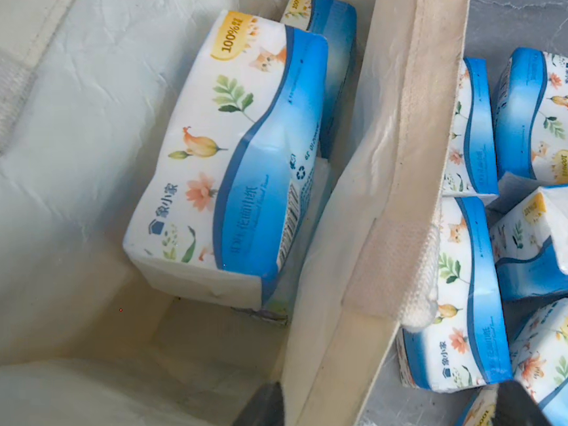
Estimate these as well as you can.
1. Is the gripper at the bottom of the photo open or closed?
The gripper is open.
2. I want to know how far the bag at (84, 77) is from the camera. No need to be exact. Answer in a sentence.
That's 23 cm.
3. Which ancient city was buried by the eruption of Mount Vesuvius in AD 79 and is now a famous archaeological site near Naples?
Pompeii
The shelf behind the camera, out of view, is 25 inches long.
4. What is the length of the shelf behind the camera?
25 inches
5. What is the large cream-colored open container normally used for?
It is used for holding and carrying or storing things.
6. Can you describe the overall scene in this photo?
An open cream-colored bag or bin holds a few blue and white packs decorated with flowers and leaves. More matching packs lie on a gray surface to the right of it. Two dark gripper tips show at the bottom edge.
